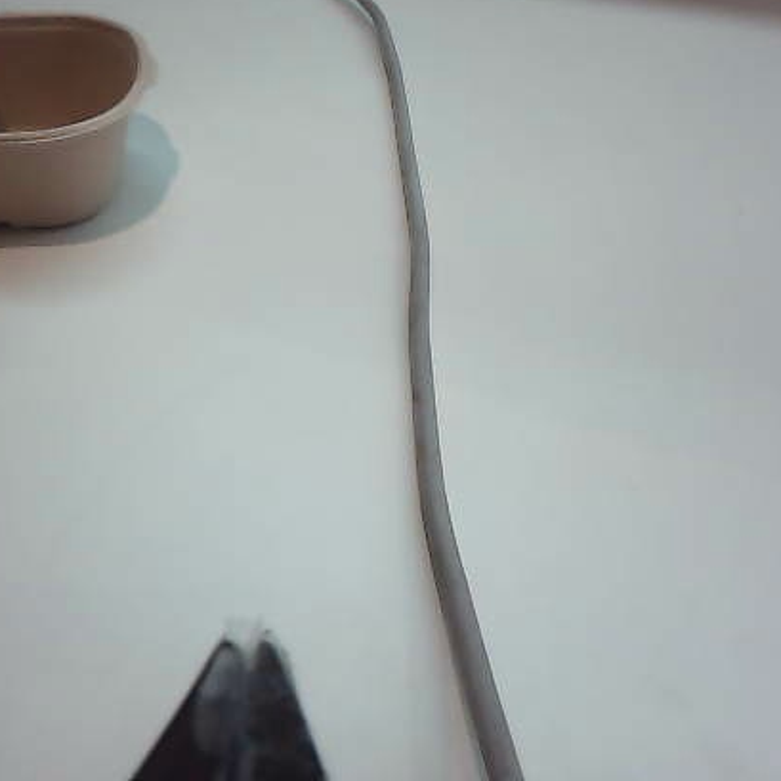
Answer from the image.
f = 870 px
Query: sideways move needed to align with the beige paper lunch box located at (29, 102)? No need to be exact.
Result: left by 12 centimetres
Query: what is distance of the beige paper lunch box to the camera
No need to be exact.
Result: 39 centimetres
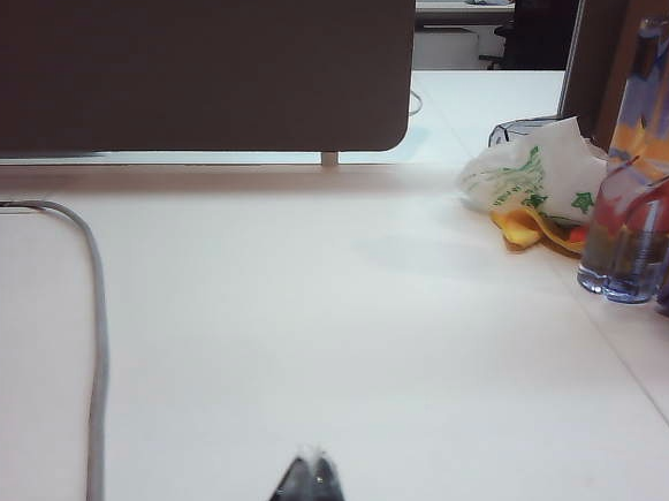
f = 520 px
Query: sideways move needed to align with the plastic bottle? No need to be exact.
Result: right by 21 centimetres
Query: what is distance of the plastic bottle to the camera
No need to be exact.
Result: 35 centimetres
